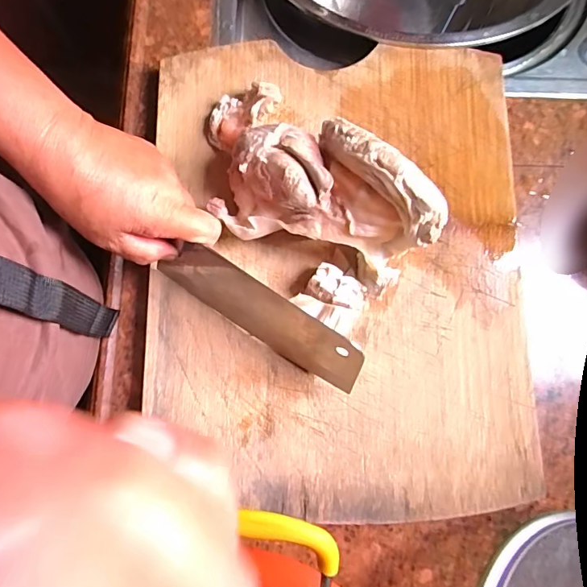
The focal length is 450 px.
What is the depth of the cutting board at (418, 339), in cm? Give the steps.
Edge pixels: (380, 46), (380, 523)
Physical size ≈ 37.6 cm
Size in pixels = 523 − 46 = 477 px
Depth = focal length × physical size / size in pixels = 450 × 37.6 / 477 = 35.5 cm
